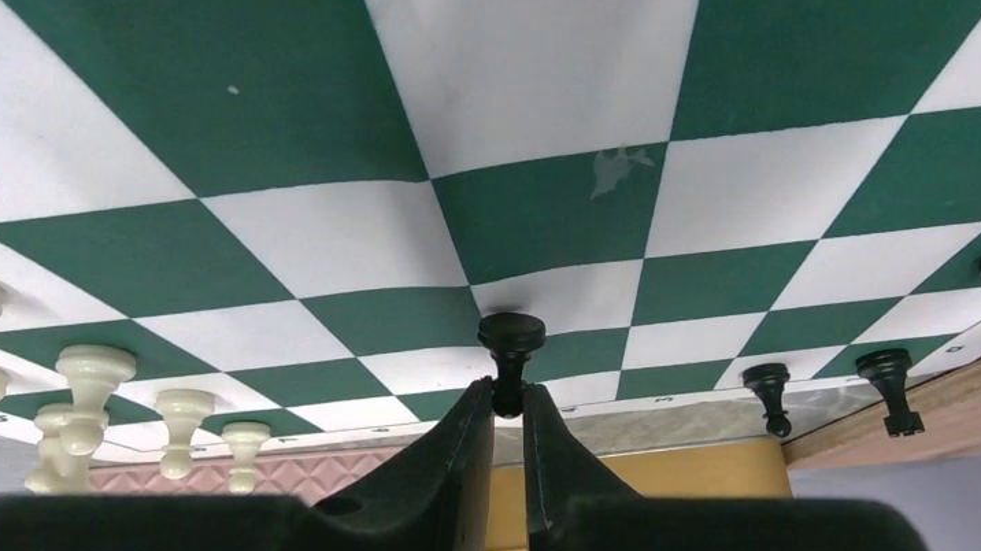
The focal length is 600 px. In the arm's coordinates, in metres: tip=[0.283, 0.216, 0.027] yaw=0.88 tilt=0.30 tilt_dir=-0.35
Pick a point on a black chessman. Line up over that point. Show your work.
Black chessman: pixel (883, 366)
Where the gripper would land: (501, 334)
Offset right in the picture ≈ 0.127 m
Offset up in the picture ≈ -0.045 m
Picture right, in the arm's axes = (cos(yaw), sin(yaw)) = (cos(0.88), sin(0.88)) = (0.637, 0.771)
Picture up, in the arm's axes = (-sin(yaw), cos(yaw)) = (-0.771, 0.637)
Move = offset right × picture right + offset up × picture up = 0.127 × (0.637, 0.771) + (-0.045) × (-0.771, 0.637) = (0.116, 0.069) m
Target = tip + move = (0.283, 0.216) + (0.116, 0.069) = (0.399, 0.285) m
Length of the move = √(0.116² + 0.069²) = 0.135 m
Already lined up (within 0.02 m)? 0.135 ≥ 0.02, so no
